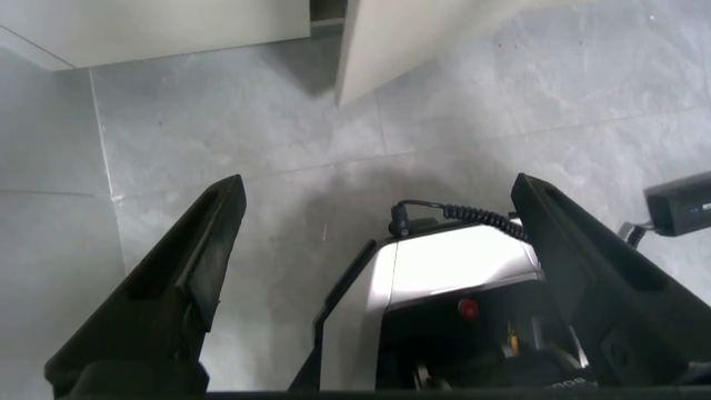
Q: Pixel (514,166) is further than pixel (31,341) by how much in centimeters?
A: 29.5 centimetres.
Q: Pixel (263,382) is further than pixel (191,50) by how much in centimeters?
A: 14.6 centimetres.
Q: Tell me the distance between pixel (31,341) and pixel (514,166). (Unit: centimeters)
A: 88.9 centimetres.
Q: How far is pixel (263,382) from pixel (283,65) in centimeters?
A: 65.0 centimetres.
Q: For this image, is pixel (87,166) less than 30 centimetres away from the camera? (Y/N)
A: N.
Q: What's the camera depth reading for pixel (283,65) in centimeters?
A: 72.7 centimetres.
Q: Is pixel (302,259) at less than 35 centimetres from the camera? (Y/N)
A: N.
